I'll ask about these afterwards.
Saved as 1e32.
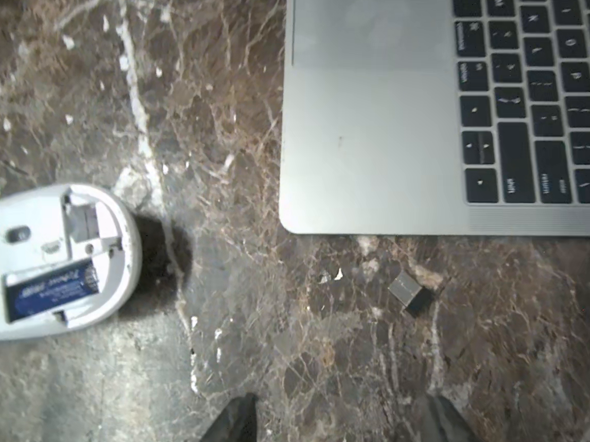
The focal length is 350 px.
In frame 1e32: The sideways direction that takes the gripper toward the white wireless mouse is left.
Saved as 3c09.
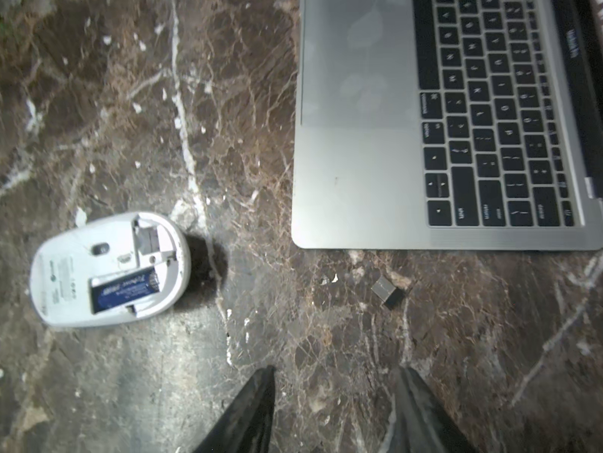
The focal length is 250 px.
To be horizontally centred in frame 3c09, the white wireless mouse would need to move right.
